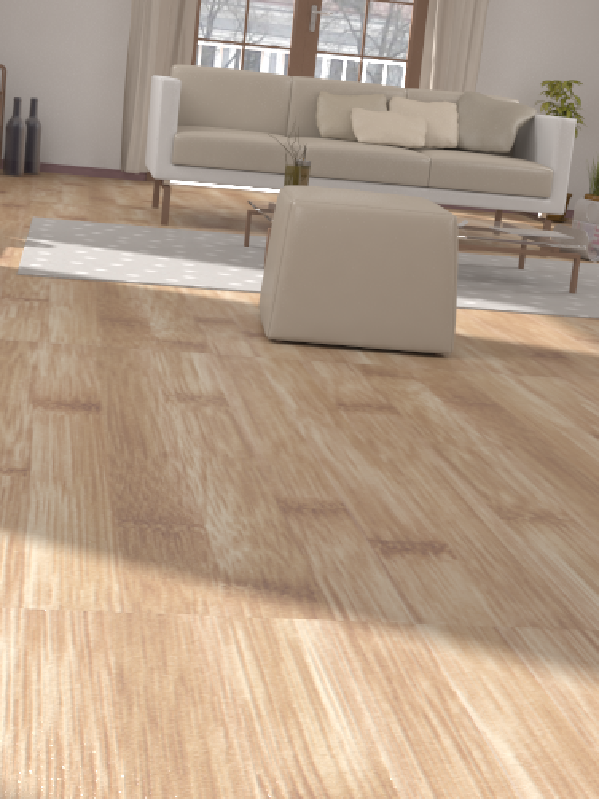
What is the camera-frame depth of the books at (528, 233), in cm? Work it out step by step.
Opposite edges: (492, 230), (572, 236)
True size across the view ≈ 31.1 cm
Apparent size = √((572 - 492)² + (236 - 230)²) = 80 px
Focal length ≈ 1410 px
Depth = focal length · true size / apparent size = 1410 · 31.1 / 80 = 548.1 cm
